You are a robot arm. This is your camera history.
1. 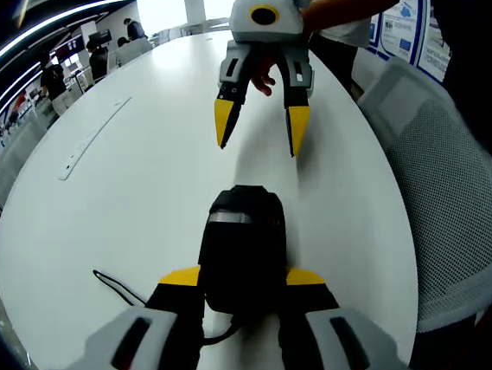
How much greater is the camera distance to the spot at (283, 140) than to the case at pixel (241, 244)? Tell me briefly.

About 6.4in further away.

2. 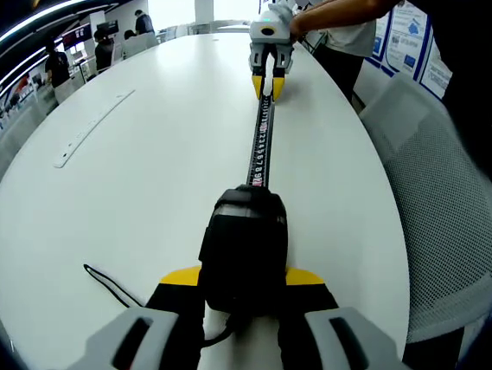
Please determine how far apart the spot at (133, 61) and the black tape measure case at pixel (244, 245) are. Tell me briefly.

Looks like 46.5in.

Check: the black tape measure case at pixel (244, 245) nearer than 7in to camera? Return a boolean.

true

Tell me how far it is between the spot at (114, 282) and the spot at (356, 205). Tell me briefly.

About 11.1in.

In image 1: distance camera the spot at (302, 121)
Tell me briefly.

I'd estimate 6.3in.

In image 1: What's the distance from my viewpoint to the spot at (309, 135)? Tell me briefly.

The spot at (309, 135) sits about 9.9in away.

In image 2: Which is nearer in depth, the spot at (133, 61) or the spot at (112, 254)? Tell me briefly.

That's the spot at (112, 254).

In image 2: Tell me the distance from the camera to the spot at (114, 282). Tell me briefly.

About 5.0in.

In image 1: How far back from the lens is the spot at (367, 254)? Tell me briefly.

I'd say 5.8in.

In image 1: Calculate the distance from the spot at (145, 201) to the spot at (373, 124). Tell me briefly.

17.5in or so.

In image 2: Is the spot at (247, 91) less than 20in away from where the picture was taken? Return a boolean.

true

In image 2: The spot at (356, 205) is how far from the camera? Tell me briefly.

The depth is 7.6in.

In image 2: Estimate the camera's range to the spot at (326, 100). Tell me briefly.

Maybe 14.2in.

